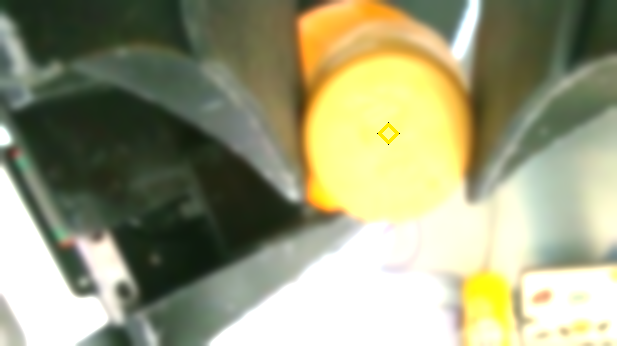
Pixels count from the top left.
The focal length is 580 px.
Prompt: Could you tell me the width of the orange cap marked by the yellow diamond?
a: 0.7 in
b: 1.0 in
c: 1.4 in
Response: c

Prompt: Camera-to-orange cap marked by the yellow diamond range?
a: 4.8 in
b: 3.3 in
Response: a

